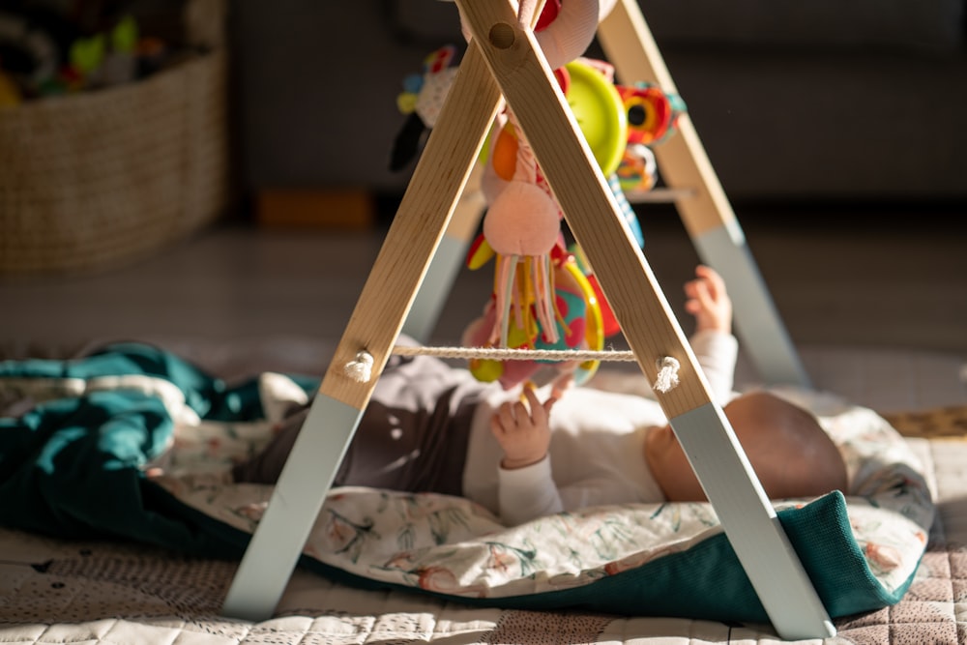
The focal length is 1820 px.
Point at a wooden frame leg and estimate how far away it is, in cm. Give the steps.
Location: (369, 337)
Edges: (246, 616), (485, 67)
Span in the image = √((485 - 246)² + (616 - 67)²) = 599 px
Physical span ≈ 47.6 cm
Distance = focal length · physical span / span in the image = 1820 · 47.6 / 599 = 144.6 cm
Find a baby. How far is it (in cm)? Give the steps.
Location: (562, 435)
Edges: (233, 469), (818, 425)
Span in the image = √((818 - 233)² + (469 - 425)²) = 587 px
Physical span ≈ 55.1 cm
Distance = focal length · physical span / span in the image = 1820 · 55.1 / 587 = 170.8 cm
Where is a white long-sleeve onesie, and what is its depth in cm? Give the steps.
Location: (583, 446)
Edges: (471, 498), (734, 368)
Span in the image = √((734 - 471)² + (498 - 368)²) = 293 px
Physical span ≈ 27.5 cm
Distance = focal length · physical span / span in the image = 1820 · 27.5 / 293 = 170.8 cm
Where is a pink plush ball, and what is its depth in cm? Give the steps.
Location: (522, 220)
Edges: (483, 229), (558, 213)
Span in the image = √((558 - 483)² + (229 - 213)²) = 77 px
Physical span ≈ 6.3 cm
Distance = focal length · physical span / span in the image = 1820 · 6.3 / 77 = 148.9 cm
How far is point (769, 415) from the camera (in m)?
1.635
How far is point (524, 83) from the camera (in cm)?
138.5
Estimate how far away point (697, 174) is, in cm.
186.2
